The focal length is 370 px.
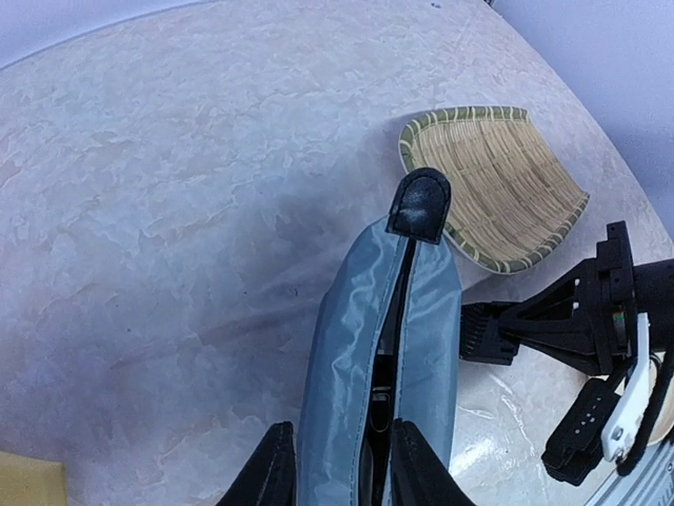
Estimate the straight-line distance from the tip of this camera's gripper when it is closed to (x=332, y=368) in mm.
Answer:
73

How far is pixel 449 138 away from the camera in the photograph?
13.39 inches

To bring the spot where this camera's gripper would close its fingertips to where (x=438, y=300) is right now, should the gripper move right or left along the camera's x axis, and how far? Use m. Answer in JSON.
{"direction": "right", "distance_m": 0.052}

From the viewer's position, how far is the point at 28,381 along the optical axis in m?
0.196

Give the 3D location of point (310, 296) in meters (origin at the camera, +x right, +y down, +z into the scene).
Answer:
(-0.020, 0.031, 0.270)

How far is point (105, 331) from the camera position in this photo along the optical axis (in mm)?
227

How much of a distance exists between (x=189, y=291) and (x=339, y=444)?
6.18 inches

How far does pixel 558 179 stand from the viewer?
35.0 cm

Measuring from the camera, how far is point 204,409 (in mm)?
223

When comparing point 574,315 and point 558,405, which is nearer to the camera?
point 574,315

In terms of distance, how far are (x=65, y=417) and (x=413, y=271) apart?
0.831 feet

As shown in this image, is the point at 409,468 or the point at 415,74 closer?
the point at 409,468

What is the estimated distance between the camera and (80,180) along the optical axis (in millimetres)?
265

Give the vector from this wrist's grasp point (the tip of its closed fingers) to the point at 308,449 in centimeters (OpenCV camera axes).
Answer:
(-1.5, 3.9, 6.1)

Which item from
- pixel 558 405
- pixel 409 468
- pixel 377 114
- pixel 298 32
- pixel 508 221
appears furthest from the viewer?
pixel 298 32

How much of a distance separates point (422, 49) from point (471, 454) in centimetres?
46.3

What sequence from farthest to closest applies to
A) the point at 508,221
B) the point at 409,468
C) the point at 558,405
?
the point at 508,221
the point at 558,405
the point at 409,468

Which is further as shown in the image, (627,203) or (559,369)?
(627,203)

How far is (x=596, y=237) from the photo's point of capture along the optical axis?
1.201 ft

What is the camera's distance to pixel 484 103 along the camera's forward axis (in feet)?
1.347

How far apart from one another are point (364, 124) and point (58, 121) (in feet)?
1.029

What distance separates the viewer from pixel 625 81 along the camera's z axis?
45.5 centimetres

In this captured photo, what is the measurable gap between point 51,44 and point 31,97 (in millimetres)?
113

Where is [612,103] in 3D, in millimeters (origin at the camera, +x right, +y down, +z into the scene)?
(482, -263, 493)

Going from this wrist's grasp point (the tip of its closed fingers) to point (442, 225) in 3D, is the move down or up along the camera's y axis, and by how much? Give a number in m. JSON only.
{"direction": "up", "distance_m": 0.066}

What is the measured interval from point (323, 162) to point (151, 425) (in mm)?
251

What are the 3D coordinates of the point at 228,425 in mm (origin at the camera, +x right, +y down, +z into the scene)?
(-73, 114, 222)
